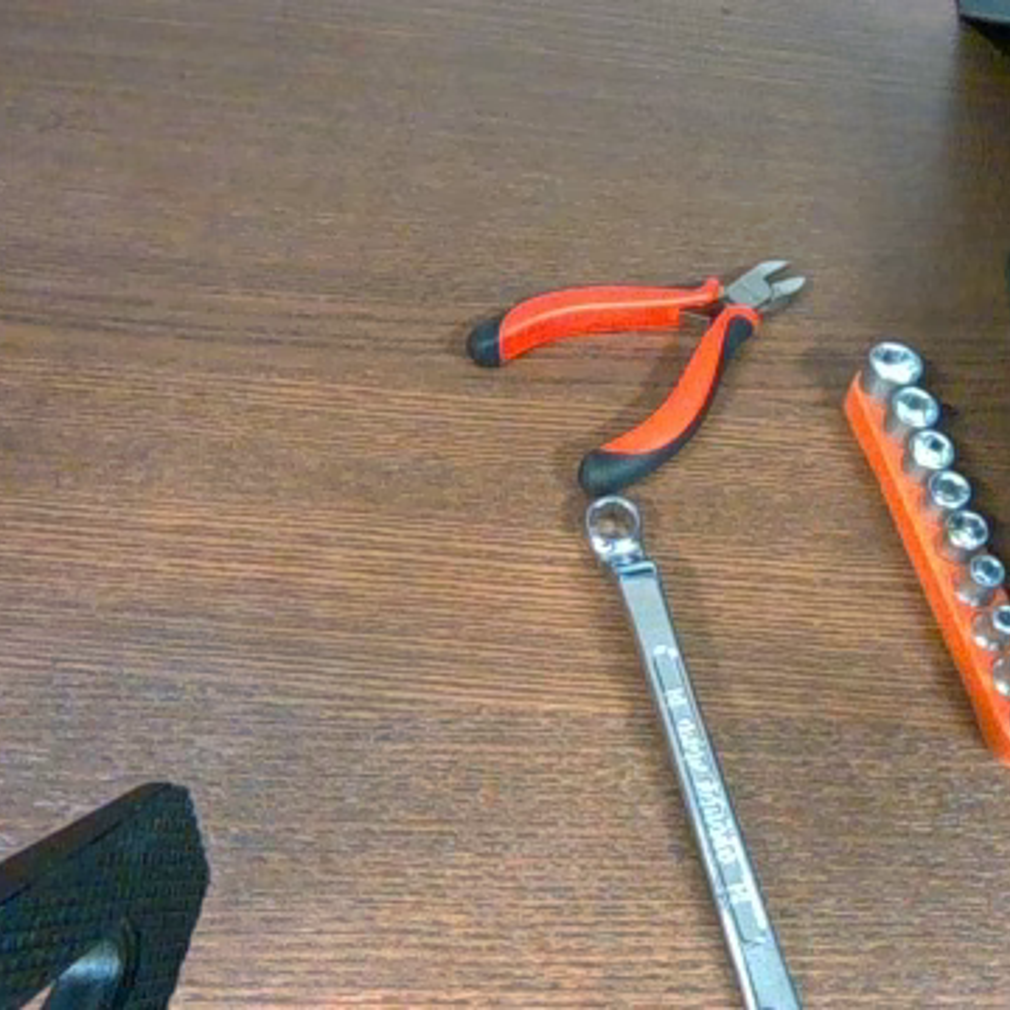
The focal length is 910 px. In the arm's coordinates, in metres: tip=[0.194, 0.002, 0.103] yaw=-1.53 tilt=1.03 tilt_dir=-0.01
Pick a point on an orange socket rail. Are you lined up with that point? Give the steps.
Orange socket rail: at (935, 573)
Going straight down, the gripper lands at: (579, 963)
Offset right in the image: about 0.091 m
Offset up in the image: about 0.092 m
Image right, in the arm's axes = (cos(yaw), sin(yaw)) = (cos(-1.53), sin(-1.53)) = (0.041, -0.999)
Image up, in the arm's axes = (-sin(yaw), cos(yaw)) = (0.999, 0.041)
Move = offset right * image right + offset up * image up = 0.091 * (0.041, -0.999) + 0.092 * (0.999, 0.041) = (0.096, -0.087) m
Goal = tip + move = (0.194, 0.002) + (0.096, -0.087) = (0.290, -0.085) m
Distance to move = sqrt(0.096^2 + (-0.087)^2) = 0.130 m
Lined up (within 0.02 m)? 0.130 >= 0.02, so no
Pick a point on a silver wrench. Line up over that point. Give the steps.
Silver wrench: at (613, 517)
Going straight down, the gripper lands at: (579, 963)
Offset right in the image: about 0.005 m
Offset up in the image: about 0.109 m
Image right, in the arm's axes = (cos(yaw), sin(yaw)) = (cos(-1.53), sin(-1.53)) = (0.041, -0.999)
Image up, in the arm's axes = (-sin(yaw), cos(yaw)) = (0.999, 0.041)
Move = offset right * image right + offset up * image up = 0.005 * (0.041, -0.999) + 0.109 * (0.999, 0.041) = (0.109, -0.001) m
Goal = tip + move = (0.194, 0.002) + (0.109, -0.001) = (0.303, 0.001) m
Distance to move = sqrt(0.109^2 + (-0.001)^2) = 0.109 m
Lined up before moving (within 0.02 m)? 0.109 >= 0.02, so no
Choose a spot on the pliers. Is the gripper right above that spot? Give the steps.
Pliers: at (582, 310)
Going straight down, the gripper lands at: (579, 963)
Offset right in the image: about -0.007 m
Offset up in the image: about 0.177 m
Image right, in the arm's axes = (cos(yaw), sin(yaw)) = (cos(-1.53), sin(-1.53)) = (0.041, -0.999)
Image up, in the arm's axes = (-sin(yaw), cos(yaw)) = (0.999, 0.041)
Move = offset right * image right + offset up * image up = -0.007 * (0.041, -0.999) + 0.177 * (0.999, 0.041) = (0.177, 0.014) m
Goal = tip + move = (0.194, 0.002) + (0.177, 0.014) = (0.371, 0.016) m
Distance to move = sqrt(0.177^2 + 0.014^2) = 0.178 m
Lined up (within 0.02 m)? 0.178 >= 0.02, so no
